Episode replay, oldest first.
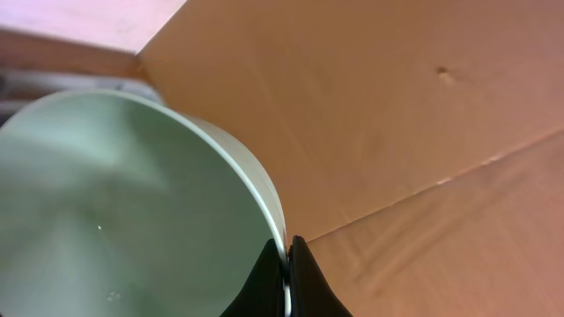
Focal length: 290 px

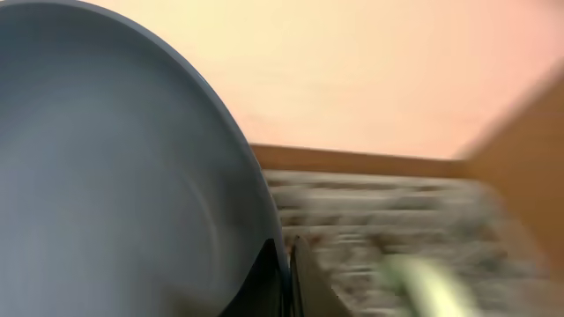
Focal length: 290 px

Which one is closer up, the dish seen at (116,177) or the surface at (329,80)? the dish seen at (116,177)
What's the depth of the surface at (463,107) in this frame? around 55.0 cm
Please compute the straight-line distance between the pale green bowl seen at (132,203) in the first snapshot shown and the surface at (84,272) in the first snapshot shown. around 3.8 cm
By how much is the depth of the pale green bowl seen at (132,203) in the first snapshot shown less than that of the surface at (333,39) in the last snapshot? 26.2 cm
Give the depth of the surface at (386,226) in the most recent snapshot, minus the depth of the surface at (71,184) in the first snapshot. 32.8 cm
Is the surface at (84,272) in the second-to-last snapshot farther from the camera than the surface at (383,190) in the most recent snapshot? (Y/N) N
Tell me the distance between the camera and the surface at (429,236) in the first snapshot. around 36.9 cm
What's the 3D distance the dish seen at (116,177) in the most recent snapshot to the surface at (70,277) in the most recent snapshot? around 5.5 cm
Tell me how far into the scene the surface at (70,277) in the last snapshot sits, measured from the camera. around 14.4 cm
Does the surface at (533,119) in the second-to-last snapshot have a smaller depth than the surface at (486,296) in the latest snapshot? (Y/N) Y
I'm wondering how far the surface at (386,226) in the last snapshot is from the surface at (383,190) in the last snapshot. around 5.9 cm
